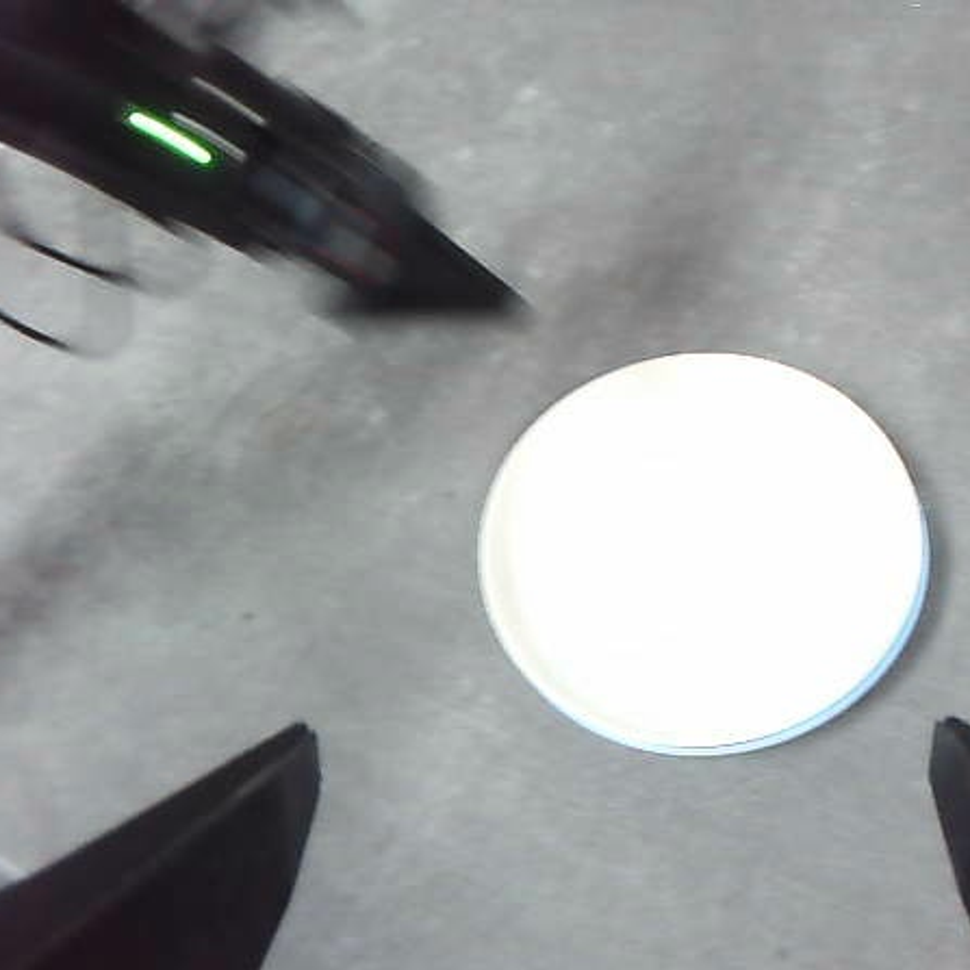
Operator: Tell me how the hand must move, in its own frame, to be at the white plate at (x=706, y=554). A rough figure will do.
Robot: 4 cm to the right, 12 cm down, 33 cm forward
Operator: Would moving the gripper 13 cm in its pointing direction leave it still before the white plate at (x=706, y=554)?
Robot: yep
